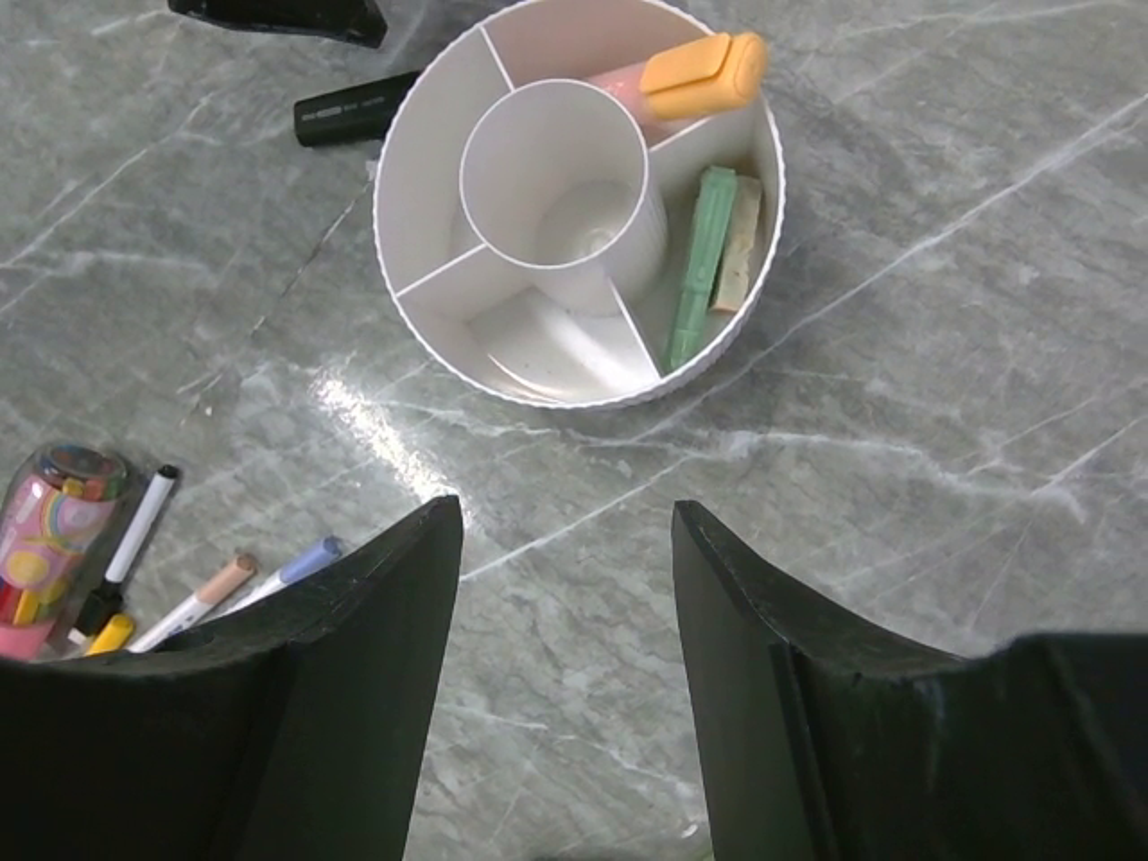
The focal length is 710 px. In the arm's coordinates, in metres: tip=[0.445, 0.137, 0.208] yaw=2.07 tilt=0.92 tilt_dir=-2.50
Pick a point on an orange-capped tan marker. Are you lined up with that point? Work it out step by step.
Orange-capped tan marker: at (707, 76)
Where the gripper would land if it went straight down: (654, 478)
Error right in the picture ~ 0.029 m
Error up in the picture ~ 0.133 m
Picture right, in the arm's axes = (cos(yaw), sin(yaw)) = (cos(2.07), sin(2.07)) = (-0.479, 0.878)
Picture up, in the arm's axes = (-sin(yaw), cos(yaw)) = (-0.878, -0.479)
Move = error right * picture right + error up * picture up = 0.029 * (-0.479, 0.878) + 0.133 * (-0.878, -0.479) = (-0.131, -0.038) m
Target = tip + move = (0.445, 0.137) + (-0.131, -0.038) = (0.314, 0.099) m
Length of the move = sqrt((-0.131)**2 + (-0.038)**2) = 0.136 m
Lined up (within 0.02 m)? 0.136 >= 0.02, so no
